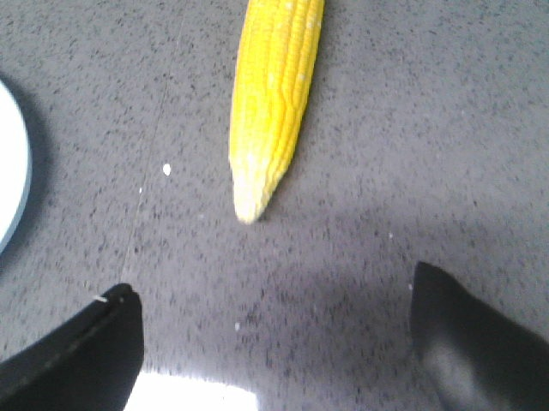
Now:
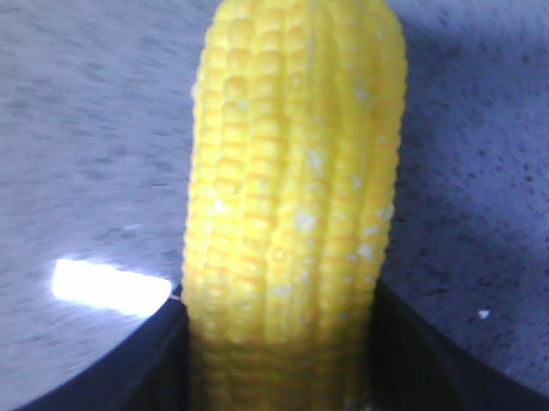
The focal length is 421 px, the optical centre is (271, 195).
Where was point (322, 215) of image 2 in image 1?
out of view
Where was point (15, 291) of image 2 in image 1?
[105, 109]
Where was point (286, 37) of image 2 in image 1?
out of view
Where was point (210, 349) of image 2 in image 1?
on the gripper
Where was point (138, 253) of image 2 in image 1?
[173, 87]
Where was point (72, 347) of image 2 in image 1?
[136, 135]
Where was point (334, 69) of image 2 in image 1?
out of view
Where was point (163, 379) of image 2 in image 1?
on the gripper
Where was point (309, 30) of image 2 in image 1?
out of view
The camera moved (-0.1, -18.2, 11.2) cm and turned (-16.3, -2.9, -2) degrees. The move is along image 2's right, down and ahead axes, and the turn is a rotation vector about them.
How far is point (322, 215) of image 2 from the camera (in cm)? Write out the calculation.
Same point in image 1: out of view, so can't triangulate
Depth by eye ≈ 8.7 cm
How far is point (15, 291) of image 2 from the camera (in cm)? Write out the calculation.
Same point in image 1: (105, 109)
Lens distortion: small
Without the rotation = (105, 109) rotated by (16.3, 2.9, 2) degrees = (118, -30)
Shift in y = -30 - 291 = -321 px
Pixels from centre = -30 - 195 = -225 px
Depth = (focal length × move down - pixels from centre × move ahead) / shift = (421 × (-18.2) - (-225) × 11.2) / (-321) = (-7662.2 - (-2520)) / (-321) = -5142.2 / (-321) = 16.0 cm
